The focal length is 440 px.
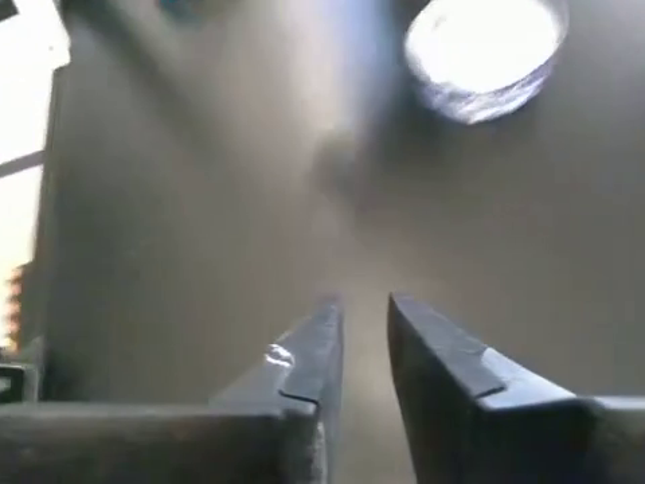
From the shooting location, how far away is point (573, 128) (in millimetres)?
256

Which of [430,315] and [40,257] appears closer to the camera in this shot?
[430,315]

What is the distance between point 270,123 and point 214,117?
0.050m

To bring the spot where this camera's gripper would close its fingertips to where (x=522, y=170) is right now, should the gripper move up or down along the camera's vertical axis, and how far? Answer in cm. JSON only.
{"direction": "up", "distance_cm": 6.0}

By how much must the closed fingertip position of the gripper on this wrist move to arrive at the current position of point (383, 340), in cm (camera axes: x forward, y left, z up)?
(13.2, -2.1, -3.6)

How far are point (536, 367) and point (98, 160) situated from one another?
34.6cm

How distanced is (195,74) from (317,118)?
12.6 cm

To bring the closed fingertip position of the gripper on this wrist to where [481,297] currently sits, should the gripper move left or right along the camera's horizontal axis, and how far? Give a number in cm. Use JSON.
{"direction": "right", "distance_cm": 7.4}

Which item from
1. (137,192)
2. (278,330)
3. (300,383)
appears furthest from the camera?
(137,192)

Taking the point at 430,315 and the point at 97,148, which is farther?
the point at 97,148

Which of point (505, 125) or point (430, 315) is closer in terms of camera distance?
point (430, 315)

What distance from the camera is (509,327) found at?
226mm

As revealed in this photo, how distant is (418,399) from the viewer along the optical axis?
3.21 inches

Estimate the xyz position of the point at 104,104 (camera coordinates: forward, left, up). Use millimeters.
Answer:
(382, 190, 120)

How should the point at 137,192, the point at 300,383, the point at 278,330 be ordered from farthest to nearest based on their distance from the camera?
the point at 137,192 > the point at 278,330 > the point at 300,383

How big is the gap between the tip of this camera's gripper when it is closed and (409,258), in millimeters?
150

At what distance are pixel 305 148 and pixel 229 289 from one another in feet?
0.358

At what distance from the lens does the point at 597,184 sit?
9.46 inches

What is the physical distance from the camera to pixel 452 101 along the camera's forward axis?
278 mm

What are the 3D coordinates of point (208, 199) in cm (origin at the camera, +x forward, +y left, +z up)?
(31.1, 8.0, 3.0)

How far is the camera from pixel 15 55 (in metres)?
0.450

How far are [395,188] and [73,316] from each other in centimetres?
23.7

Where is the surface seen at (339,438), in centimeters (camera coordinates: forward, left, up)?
(22.8, -0.9, -10.3)

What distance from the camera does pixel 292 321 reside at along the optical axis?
260mm

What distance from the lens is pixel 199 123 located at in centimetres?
34.1

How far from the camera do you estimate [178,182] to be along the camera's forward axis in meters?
0.325

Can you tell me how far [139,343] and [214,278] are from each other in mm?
63
